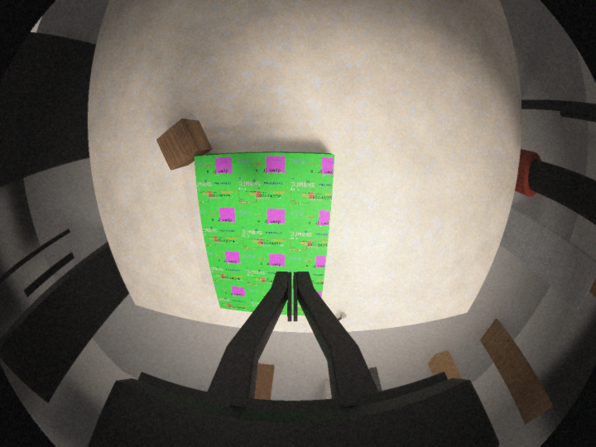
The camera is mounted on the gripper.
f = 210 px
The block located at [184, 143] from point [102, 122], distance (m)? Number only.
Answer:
0.231
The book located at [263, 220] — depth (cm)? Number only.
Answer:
23.0
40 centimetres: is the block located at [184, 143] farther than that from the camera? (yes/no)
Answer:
No.
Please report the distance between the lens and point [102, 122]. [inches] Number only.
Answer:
8.1
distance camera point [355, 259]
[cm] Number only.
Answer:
28.4
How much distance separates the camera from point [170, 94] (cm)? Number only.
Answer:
20.0
